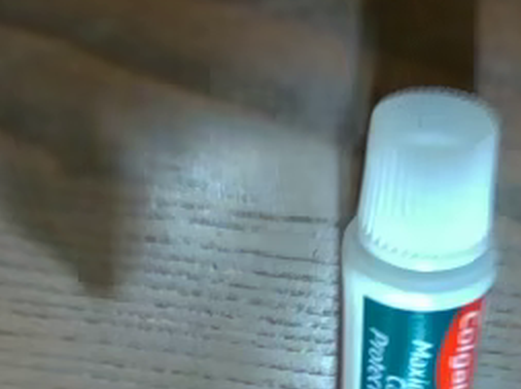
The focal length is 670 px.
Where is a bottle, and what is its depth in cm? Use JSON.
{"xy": [417, 239], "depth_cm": 8.4}
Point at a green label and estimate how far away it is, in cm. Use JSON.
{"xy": [417, 373], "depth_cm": 9.3}
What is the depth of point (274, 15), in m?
0.091
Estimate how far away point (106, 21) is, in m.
0.091
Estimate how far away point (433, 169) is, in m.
0.081
